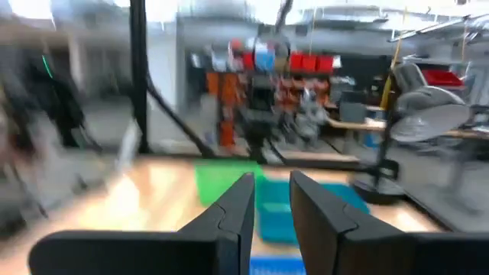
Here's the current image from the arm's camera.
Q1. In the camera on the hand, the teal bin at <276, 222> is how much up or down from the gripper center line? No need to be exact.
A1. 20cm down

Q2. Tell me how much farther the gripper must advance to line up with the teal bin at <276, 222>. No need to be exact.
A2. about 22cm

